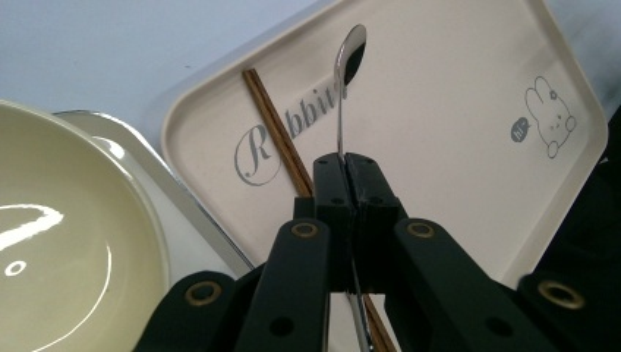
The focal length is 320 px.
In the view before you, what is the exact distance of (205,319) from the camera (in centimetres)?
5.4

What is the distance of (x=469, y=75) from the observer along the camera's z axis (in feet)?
0.919

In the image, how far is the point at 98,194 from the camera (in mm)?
139

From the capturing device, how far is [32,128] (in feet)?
0.348

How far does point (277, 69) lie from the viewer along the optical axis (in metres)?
0.205

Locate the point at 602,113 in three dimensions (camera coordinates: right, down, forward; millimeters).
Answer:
(318, -68, 344)

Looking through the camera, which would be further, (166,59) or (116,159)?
(166,59)

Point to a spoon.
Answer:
(346,81)

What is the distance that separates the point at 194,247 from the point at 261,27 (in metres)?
0.144

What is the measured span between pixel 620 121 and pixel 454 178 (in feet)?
0.933

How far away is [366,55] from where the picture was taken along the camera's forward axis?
9.31 inches

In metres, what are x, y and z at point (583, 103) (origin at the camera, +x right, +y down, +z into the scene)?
(0.299, -0.080, 0.345)

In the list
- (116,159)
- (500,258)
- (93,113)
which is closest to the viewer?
(116,159)

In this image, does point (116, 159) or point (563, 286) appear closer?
point (563, 286)

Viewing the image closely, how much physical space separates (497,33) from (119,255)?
0.355 metres

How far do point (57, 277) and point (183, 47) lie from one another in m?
0.136

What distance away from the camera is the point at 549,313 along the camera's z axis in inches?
2.11

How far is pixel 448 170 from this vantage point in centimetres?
25.7
